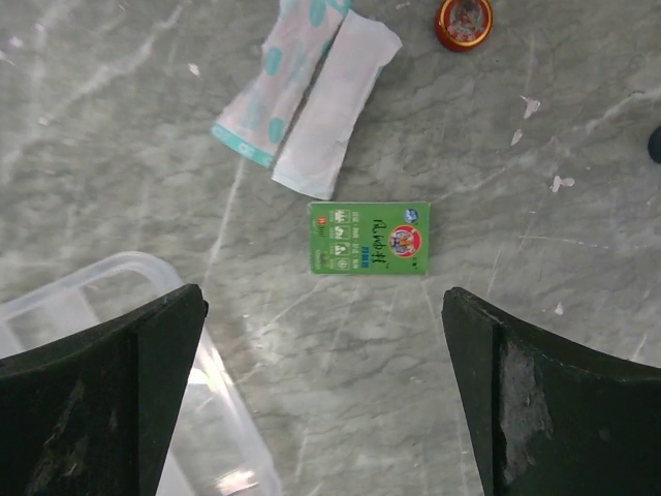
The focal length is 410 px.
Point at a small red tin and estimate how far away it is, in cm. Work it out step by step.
Position in the image: (464, 22)
Edge pixels: (436, 25), (492, 25)
Apparent span = 492 - 436 = 56 px
Actual span: about 2.6 cm
Depth = focal length * actual span / apparent span = 410 * 2.6 / 56 = 19.0 cm
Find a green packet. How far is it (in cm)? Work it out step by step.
Position in the image: (368, 237)
Edge pixels: (310, 238), (429, 238)
Apparent span = 429 - 310 = 119 px
Actual span: about 5.9 cm
Depth = focal length * actual span / apparent span = 410 * 5.9 / 119 = 20.3 cm
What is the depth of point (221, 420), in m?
0.225
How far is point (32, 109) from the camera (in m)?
0.196
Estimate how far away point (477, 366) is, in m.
0.112
